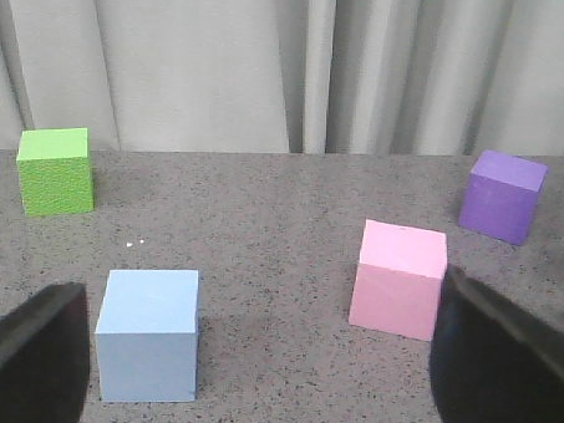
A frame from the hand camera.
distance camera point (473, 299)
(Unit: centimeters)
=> About 10.0 centimeters.
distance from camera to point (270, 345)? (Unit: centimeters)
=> About 45.1 centimeters.
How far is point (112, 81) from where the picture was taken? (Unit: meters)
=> About 0.659 meters.
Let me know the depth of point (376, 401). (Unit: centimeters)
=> About 41.6 centimeters.
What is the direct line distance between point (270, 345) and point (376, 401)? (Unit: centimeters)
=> About 8.4 centimeters.
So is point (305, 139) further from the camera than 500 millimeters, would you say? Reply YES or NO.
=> YES.
